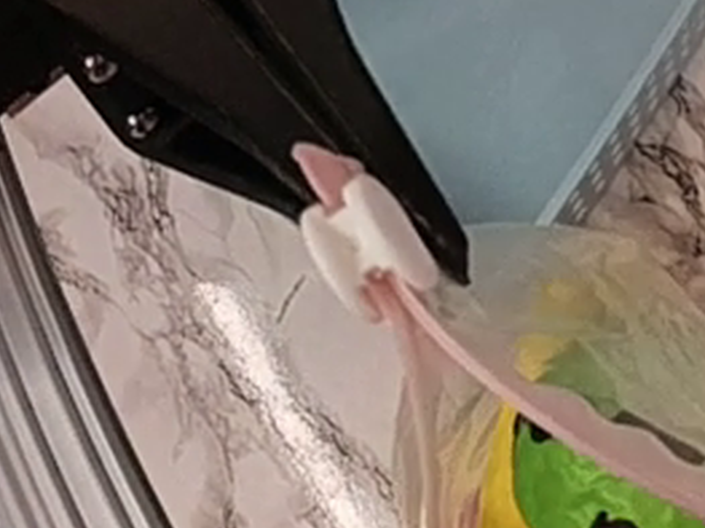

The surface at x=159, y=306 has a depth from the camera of 49.8 cm.
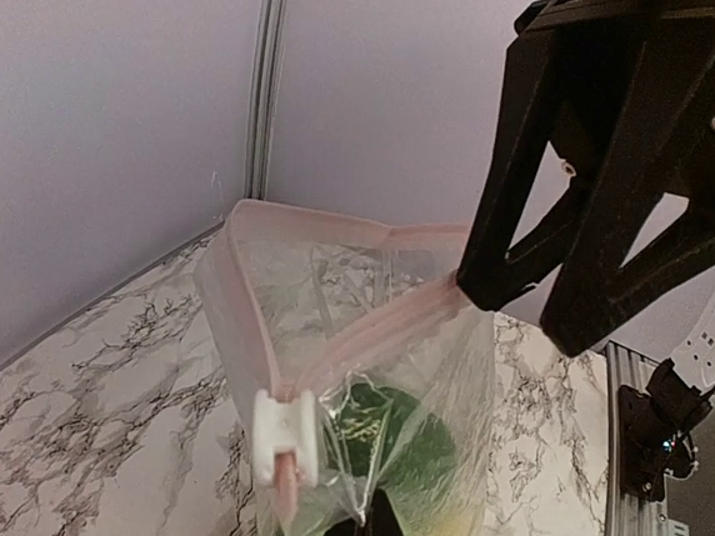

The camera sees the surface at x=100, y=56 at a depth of 40.8 cm.
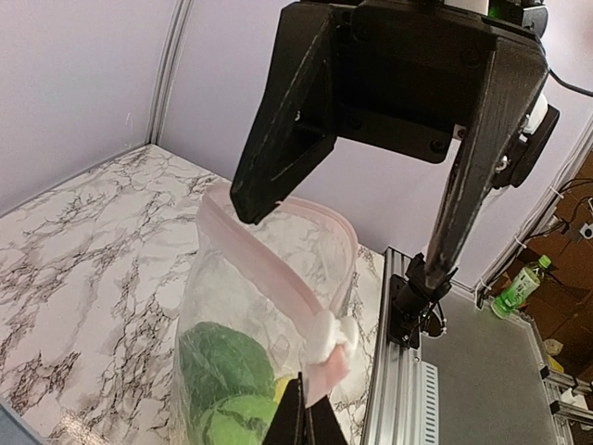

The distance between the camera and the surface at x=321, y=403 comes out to 7.5 cm.
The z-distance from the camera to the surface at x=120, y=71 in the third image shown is 56.9 cm.
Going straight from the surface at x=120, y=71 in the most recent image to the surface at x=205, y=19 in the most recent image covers 24.4 cm.
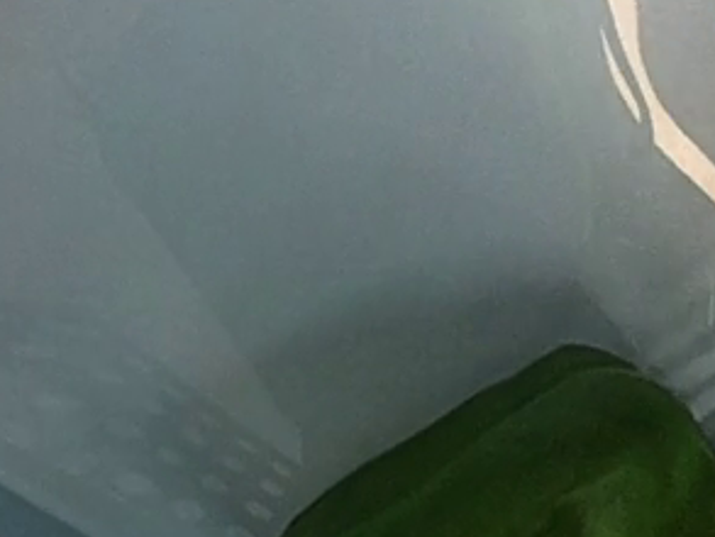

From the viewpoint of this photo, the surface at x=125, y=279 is 14.9 cm away.
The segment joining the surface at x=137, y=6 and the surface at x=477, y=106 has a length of 6.0 cm.
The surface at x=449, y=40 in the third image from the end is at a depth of 55.5 cm.
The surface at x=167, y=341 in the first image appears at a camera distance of 49.2 cm.
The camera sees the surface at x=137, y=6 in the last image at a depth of 13.6 cm.
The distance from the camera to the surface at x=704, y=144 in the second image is 7.5 cm.
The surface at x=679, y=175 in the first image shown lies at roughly 40.7 cm from the camera.
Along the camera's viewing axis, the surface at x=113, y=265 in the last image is 14.8 cm out.
